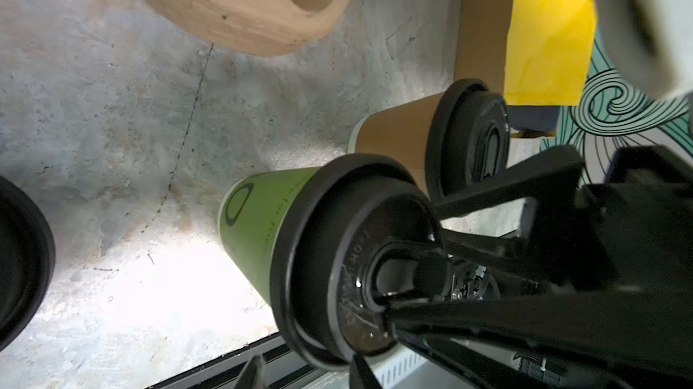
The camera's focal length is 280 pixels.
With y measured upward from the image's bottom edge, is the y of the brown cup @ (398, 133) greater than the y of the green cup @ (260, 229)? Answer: yes
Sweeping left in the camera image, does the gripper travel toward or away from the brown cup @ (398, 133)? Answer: away from
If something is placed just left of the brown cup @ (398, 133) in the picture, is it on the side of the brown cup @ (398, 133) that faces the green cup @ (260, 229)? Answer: yes
